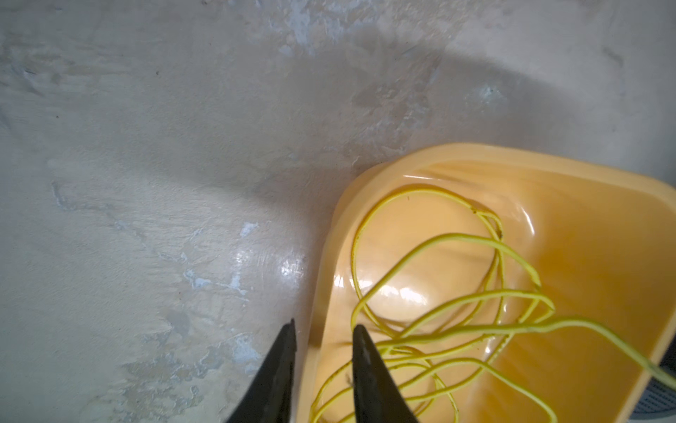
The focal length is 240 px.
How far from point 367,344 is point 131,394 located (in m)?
0.20

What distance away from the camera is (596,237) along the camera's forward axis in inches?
4.86

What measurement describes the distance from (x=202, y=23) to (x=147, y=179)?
3.42 inches

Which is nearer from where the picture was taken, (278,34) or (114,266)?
(278,34)

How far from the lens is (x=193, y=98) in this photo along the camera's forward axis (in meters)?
0.13

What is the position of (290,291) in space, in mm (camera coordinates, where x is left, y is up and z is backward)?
(23, -56, -163)

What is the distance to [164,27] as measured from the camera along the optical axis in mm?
123

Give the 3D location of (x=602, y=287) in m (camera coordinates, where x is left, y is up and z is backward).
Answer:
(-0.147, -0.041, -0.125)

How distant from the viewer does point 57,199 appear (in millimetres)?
139

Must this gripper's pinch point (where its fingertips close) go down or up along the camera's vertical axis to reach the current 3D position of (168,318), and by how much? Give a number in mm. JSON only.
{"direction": "down", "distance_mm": 22}

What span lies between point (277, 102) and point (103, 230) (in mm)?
129

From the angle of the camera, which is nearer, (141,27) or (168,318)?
(141,27)

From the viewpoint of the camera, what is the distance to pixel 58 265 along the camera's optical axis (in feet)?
0.49

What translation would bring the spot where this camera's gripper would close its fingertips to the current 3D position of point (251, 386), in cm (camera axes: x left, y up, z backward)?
(1.9, 0.5, 3.0)

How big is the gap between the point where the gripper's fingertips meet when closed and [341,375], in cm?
9.7

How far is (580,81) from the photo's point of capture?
0.14m

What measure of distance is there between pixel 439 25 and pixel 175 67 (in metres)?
0.15

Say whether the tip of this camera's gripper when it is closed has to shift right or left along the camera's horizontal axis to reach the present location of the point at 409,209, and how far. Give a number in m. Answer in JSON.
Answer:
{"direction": "right", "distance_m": 0.053}

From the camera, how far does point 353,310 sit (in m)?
0.16

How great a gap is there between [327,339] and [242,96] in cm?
15.3

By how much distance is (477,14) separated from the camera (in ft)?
0.43

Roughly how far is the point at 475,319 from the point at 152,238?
0.22 meters

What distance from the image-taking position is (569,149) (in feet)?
0.50

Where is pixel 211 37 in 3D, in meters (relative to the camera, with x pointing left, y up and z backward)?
(0.060, 0.083, -0.126)
